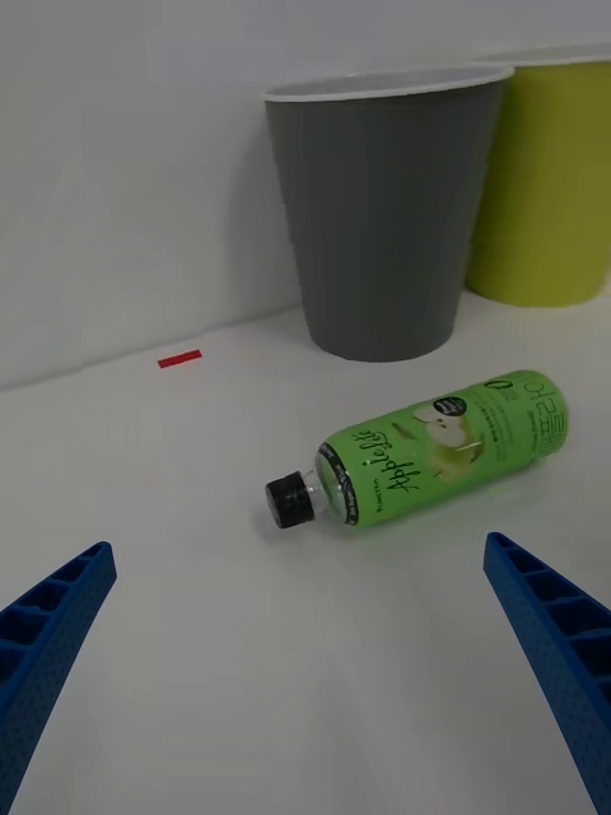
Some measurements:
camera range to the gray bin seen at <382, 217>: 39.4 cm
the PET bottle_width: 6.4 cm
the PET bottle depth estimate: 30.5 cm
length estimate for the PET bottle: 20.5 cm
